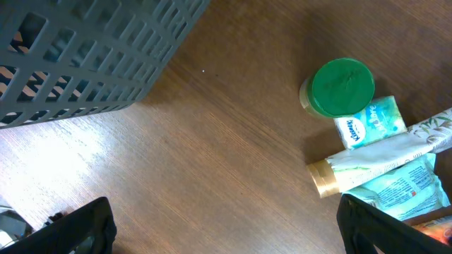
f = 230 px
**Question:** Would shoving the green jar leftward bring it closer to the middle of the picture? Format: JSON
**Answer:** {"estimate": "yes"}

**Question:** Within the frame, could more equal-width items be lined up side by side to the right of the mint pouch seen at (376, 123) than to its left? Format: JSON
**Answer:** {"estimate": "no"}

